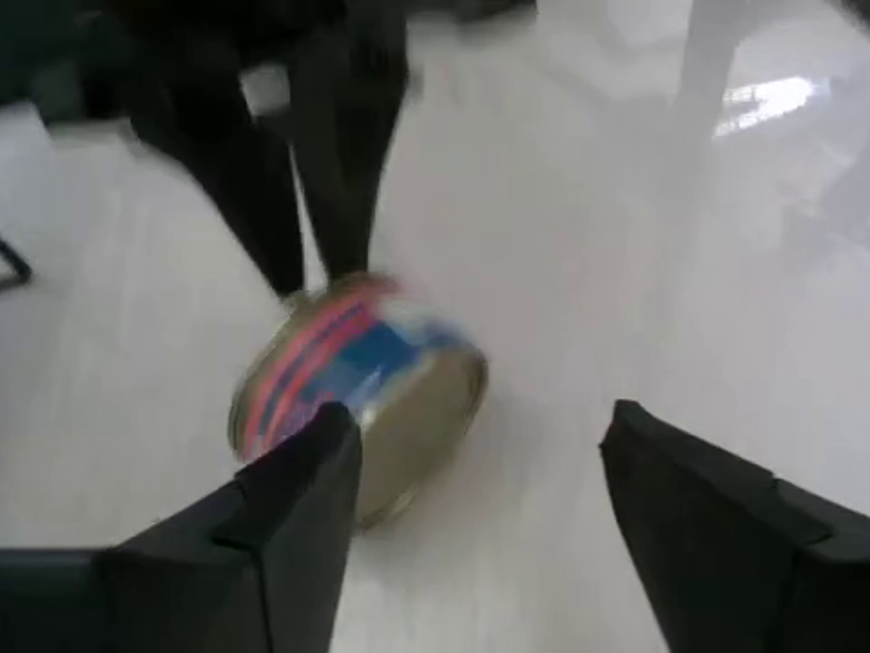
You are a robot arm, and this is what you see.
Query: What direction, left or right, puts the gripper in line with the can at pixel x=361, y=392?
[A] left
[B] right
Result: A
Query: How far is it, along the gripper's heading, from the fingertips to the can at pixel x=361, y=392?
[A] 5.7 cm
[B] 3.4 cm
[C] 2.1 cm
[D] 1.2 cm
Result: A
